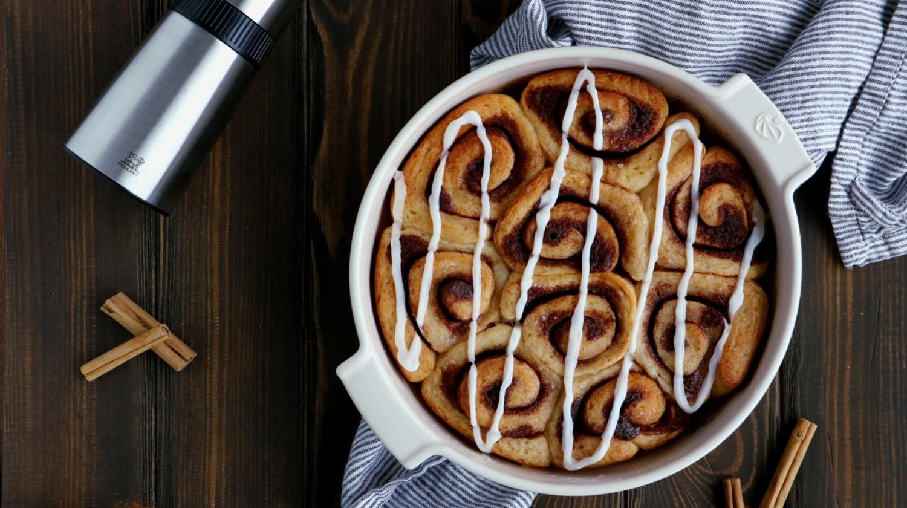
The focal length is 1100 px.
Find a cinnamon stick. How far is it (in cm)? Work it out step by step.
Position in the image: (144, 324)
Edges: (108, 299), (188, 363)
Size in pixels = √((188 - 108)² + (363 - 299)²) = 102 px
Actual size ≈ 6.9 cm
Distance from the camera = focal length · actual size / size in pixels = 1100 · 6.9 / 102 = 74.4 cm
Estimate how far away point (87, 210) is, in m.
0.753
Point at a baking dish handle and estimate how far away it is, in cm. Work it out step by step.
Position in the image: (767, 135)
Edges: (730, 78), (799, 186)
Size in pixels = √((799 - 730)² + (186 - 78)²) = 128 px
Actual size ≈ 7.4 cm
Distance from the camera = focal length · actual size / size in pixels = 1100 · 7.4 / 128 = 63.6 cm
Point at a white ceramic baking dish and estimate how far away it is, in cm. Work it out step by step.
Position in the image: (685, 450)
Edges: (377, 432), (783, 120)
Size in pixels = √((783 - 377)² + (432 - 120)²) = 512 px
Actual size ≈ 30.1 cm
Distance from the camera = focal length · actual size / size in pixels = 1100 · 30.1 / 512 = 64.7 cm
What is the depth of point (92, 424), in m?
0.753
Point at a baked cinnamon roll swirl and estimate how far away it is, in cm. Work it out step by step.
Position in the image: (620, 118)
Edges: (523, 91), (674, 149)
Size in pixels = √((674 - 523)² + (149 - 91)²) = 162 px
Actual size ≈ 9.7 cm
Distance from the camera = focal length · actual size / size in pixels = 1100 · 9.7 / 162 = 65.9 cm
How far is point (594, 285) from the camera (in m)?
0.662
